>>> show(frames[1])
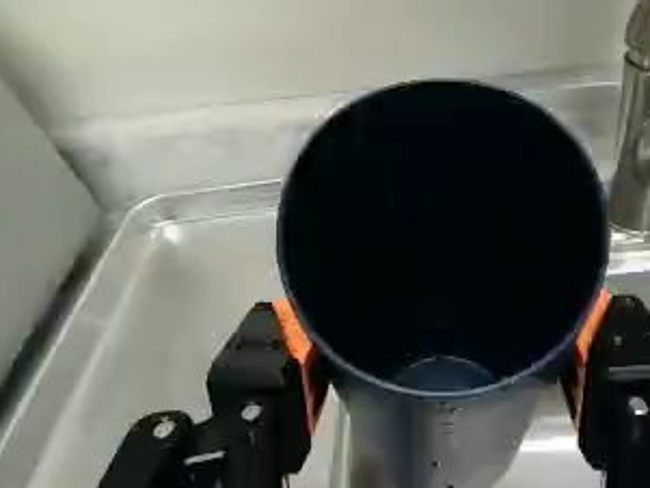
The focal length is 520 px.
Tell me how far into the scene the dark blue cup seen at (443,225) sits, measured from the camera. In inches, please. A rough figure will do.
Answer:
7 inches.
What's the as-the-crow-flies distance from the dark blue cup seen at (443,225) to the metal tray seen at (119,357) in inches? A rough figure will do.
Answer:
14 inches.
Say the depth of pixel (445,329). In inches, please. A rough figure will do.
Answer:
8 inches.
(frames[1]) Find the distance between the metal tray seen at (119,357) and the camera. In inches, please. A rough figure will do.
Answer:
18 inches.
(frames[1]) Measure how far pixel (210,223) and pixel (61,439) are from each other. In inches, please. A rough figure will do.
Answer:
8 inches.
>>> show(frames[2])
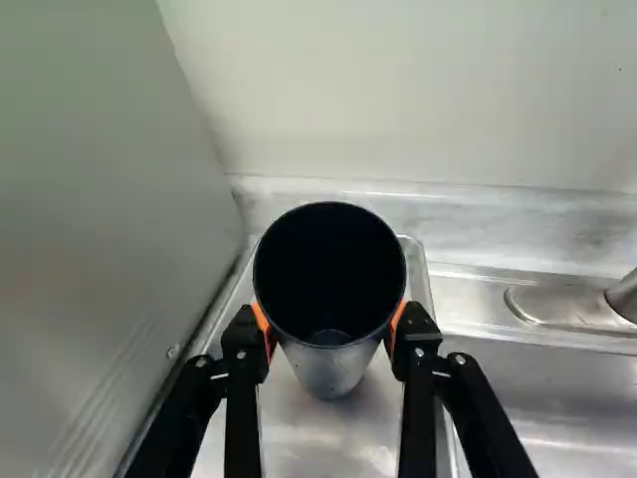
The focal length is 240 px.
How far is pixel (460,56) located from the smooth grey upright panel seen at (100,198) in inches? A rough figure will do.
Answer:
13 inches.
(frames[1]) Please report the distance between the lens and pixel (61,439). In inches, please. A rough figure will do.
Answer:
17 inches.
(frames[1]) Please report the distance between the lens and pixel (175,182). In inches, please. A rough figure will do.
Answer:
21 inches.
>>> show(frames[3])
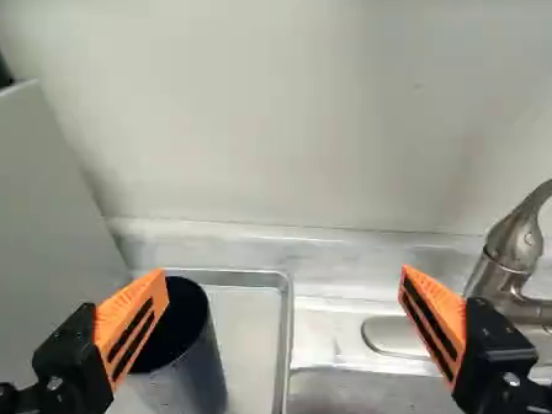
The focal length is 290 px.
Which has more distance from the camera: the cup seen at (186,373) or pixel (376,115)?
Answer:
Pixel (376,115).
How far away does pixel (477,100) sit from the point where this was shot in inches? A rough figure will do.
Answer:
12 inches.
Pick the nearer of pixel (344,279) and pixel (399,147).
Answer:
Pixel (399,147).
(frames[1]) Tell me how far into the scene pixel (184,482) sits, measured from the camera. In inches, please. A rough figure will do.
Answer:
5 inches.
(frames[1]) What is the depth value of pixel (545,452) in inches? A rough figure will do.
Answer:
20 inches.
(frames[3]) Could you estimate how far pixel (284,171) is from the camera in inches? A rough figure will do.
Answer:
16 inches.
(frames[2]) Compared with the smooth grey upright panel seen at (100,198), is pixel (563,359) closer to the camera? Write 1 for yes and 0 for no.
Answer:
0
